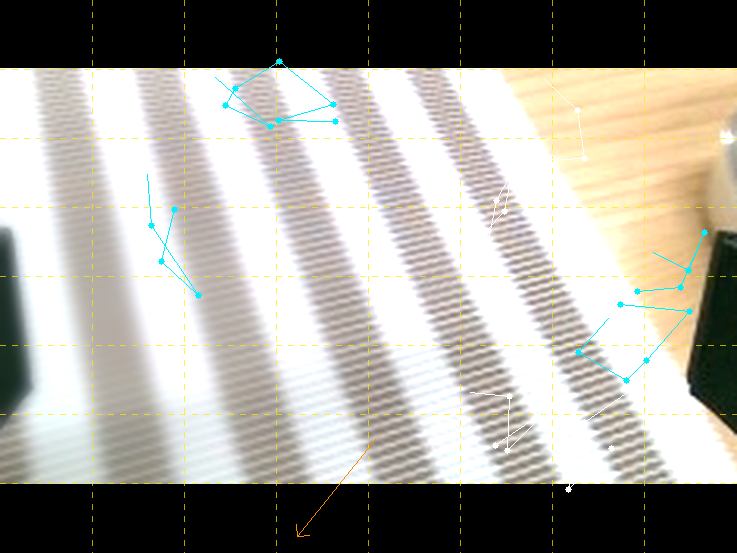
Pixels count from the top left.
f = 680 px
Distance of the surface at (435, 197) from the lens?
That's 16 centimetres.
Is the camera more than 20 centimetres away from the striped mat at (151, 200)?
No
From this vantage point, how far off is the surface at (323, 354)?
Looks like 13 centimetres.
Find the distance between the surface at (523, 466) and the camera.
The depth is 13 centimetres.
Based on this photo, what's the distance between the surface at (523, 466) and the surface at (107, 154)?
My estimate is 11 centimetres.
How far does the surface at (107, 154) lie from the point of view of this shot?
The camera is 14 centimetres from the surface at (107, 154).
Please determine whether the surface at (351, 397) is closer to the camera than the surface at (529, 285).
Yes
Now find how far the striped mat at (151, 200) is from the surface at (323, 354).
Approximately 5 centimetres.
